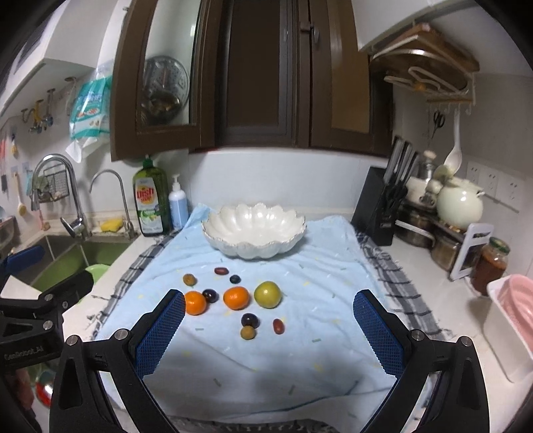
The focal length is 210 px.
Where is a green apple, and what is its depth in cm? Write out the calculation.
Pixel: (267, 293)
Opposite edges: (258, 285), (278, 305)
Apparent span = √((278 − 258)² + (305 − 285)²) = 28 px
Real span ≈ 5.0 cm
Distance from the camera = focal length × real span / apparent span = 210 × 5.0 / 28 = 37.5 cm
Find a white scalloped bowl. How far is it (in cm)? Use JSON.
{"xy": [254, 230], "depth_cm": 64.0}
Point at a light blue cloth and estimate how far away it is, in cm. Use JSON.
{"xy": [266, 360], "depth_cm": 25.3}
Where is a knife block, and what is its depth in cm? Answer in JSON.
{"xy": [380, 207], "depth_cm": 53.4}
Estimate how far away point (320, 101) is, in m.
0.62
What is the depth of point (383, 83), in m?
0.57
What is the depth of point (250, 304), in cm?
36.2
